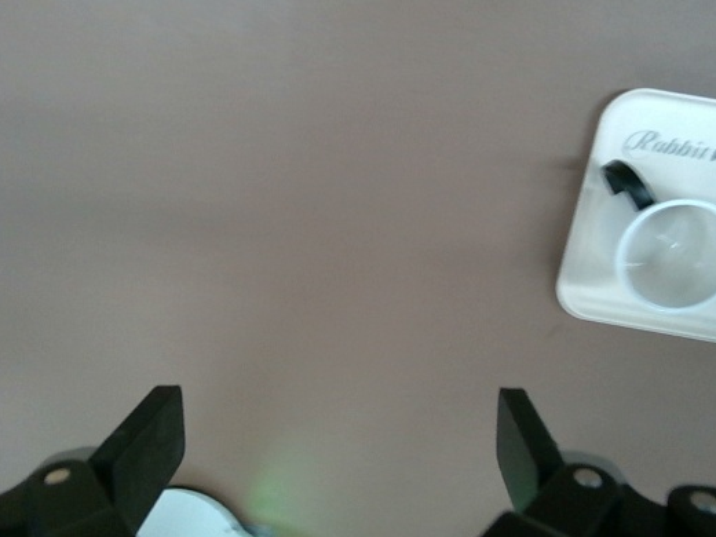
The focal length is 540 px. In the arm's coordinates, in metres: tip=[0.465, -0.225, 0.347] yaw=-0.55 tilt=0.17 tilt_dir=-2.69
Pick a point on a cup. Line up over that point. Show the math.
Cup: pixel (679, 258)
Spot straight below the gripper: (396, 193)
Gap right in the picture ≈ 0.265 m
Gap up in the picture ≈ -0.061 m
Picture right, in the arm's axes = (cos(yaw), sin(yaw)) = (cos(-0.55), sin(-0.55)) = (0.853, -0.523)
Picture up, in the arm's axes = (-sin(yaw), cos(yaw)) = (0.523, 0.853)
Move = gap right × picture right + gap up × picture up = 0.265 × (0.853, -0.523) + (-0.061) × (0.523, 0.853) = (0.194, -0.191) m
New position = tip + move = (0.465, -0.225) + (0.194, -0.191) = (0.659, -0.416) m
Distance to move = √(0.194² + (-0.191)²) = 0.272 m
Already lined up (within 0.02 m)? 0.272 ≥ 0.02, so no
